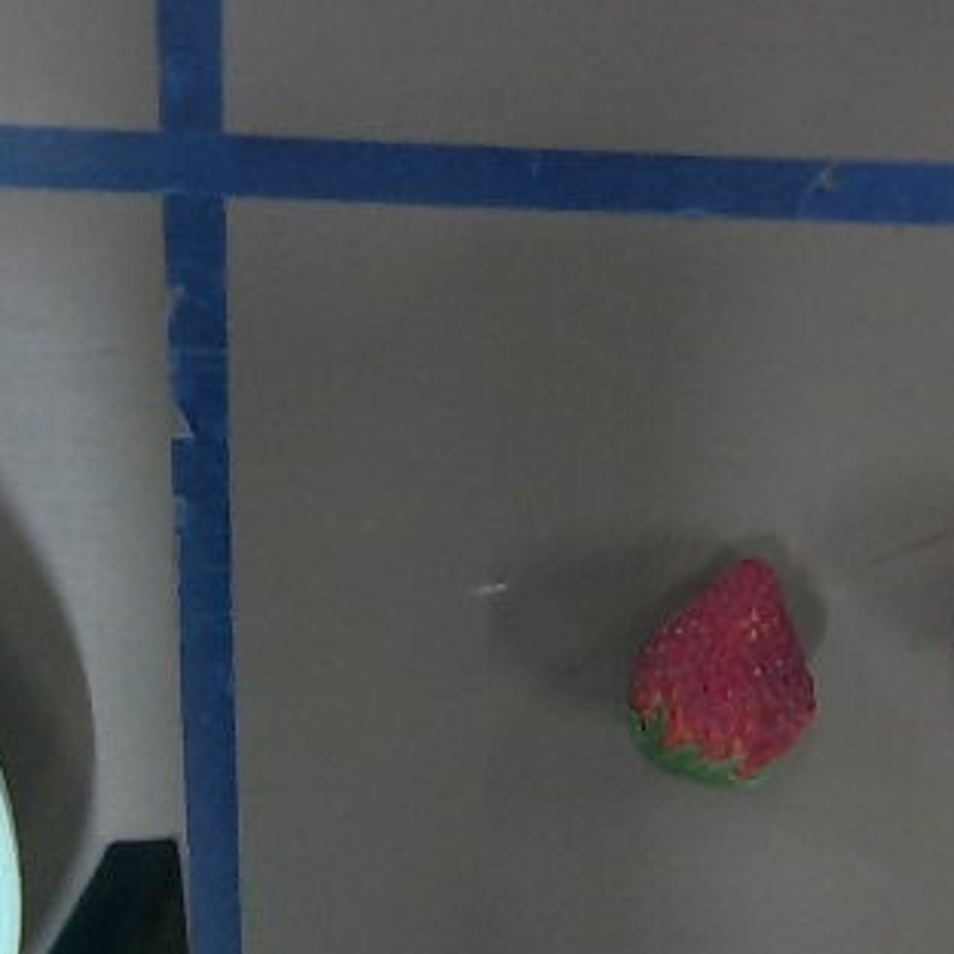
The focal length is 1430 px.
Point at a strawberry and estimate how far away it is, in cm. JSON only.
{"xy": [723, 689], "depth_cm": 23.5}
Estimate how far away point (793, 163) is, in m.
0.225
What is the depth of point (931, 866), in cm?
28.3
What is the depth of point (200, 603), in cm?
25.2
